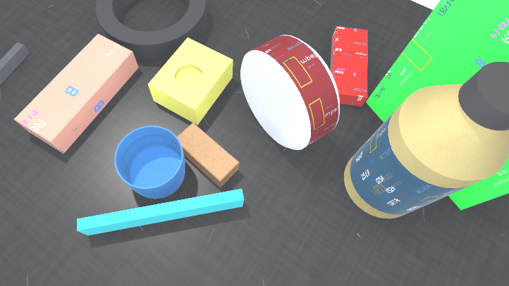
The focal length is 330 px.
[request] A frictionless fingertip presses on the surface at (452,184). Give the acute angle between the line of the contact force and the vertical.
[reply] 90°
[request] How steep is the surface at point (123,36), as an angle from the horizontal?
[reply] 0°
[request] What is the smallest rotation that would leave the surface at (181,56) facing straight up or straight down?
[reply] 0°
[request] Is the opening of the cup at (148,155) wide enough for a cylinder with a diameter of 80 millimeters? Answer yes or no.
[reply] no
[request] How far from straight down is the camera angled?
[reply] 25°
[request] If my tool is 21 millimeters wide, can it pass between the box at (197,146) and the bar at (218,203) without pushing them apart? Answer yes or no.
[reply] no
